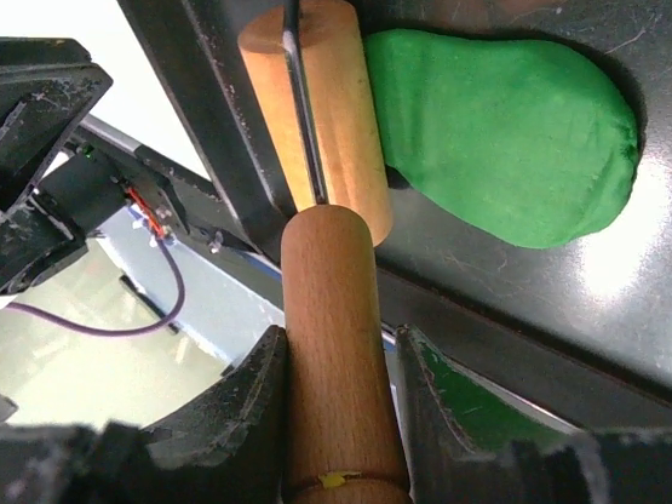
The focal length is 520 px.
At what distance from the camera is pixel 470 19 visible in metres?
0.153

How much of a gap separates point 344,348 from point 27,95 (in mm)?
197

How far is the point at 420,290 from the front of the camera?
28.0cm

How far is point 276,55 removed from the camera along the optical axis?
0.155 m

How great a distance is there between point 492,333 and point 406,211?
3.04 inches

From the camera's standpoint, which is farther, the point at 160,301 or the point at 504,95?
the point at 160,301

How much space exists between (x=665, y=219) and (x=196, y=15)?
0.214 m

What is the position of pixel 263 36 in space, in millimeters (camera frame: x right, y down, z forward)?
(-22, -65, 160)

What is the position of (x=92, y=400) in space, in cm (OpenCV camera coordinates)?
(-109.2, 66.7, 234.3)

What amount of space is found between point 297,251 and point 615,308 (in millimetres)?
131

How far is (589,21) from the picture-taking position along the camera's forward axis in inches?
5.17

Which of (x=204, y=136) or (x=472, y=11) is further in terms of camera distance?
(x=204, y=136)

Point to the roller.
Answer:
(316, 110)

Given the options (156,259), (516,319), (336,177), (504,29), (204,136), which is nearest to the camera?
(504,29)

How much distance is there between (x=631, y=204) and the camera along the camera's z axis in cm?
16.0

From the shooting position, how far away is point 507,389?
0.259 meters

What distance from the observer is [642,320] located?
191 mm

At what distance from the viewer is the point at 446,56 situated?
0.166 metres
